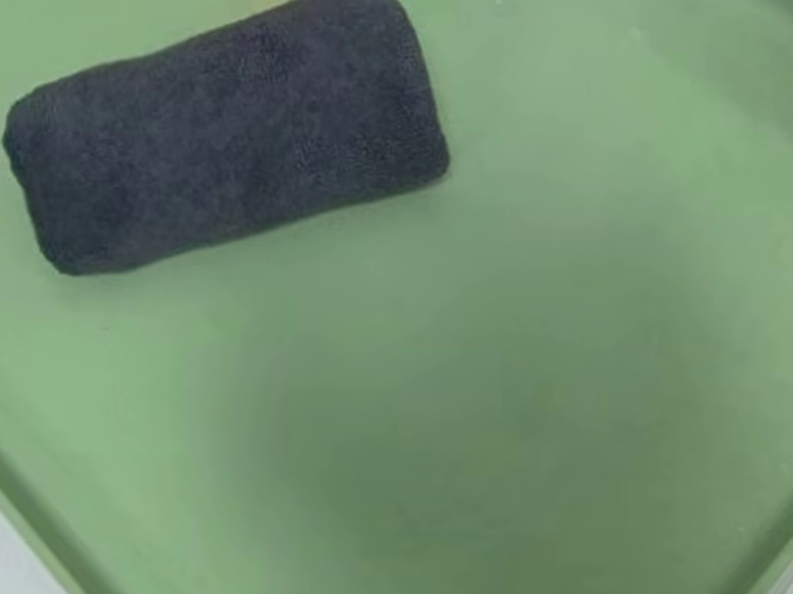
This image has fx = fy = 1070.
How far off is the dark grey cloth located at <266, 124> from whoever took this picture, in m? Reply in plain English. In camera coordinates, the dark grey cloth located at <266, 124> has a depth of 0.28 meters.
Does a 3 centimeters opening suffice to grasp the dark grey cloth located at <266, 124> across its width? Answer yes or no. no
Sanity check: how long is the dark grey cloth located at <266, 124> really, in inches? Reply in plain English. The true length of the dark grey cloth located at <266, 124>, not its pixel size, is 4 inches.
